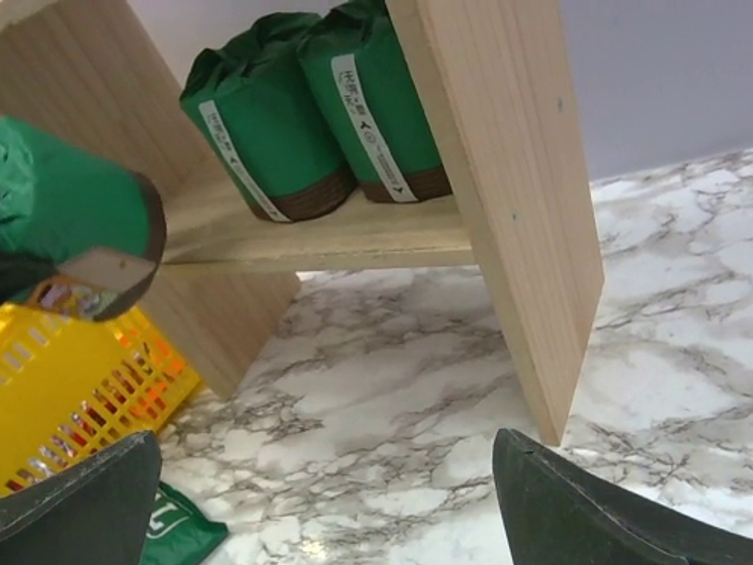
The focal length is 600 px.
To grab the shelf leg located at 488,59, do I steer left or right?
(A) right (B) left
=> (A)
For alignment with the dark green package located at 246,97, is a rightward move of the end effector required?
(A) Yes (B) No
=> (B)
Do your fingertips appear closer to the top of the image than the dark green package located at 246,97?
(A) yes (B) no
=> (B)
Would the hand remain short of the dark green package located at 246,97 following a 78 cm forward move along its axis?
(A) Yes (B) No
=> (B)
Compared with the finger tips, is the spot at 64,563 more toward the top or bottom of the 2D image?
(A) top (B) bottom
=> (B)
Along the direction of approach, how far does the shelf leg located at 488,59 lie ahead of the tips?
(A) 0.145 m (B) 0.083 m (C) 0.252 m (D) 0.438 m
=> (C)
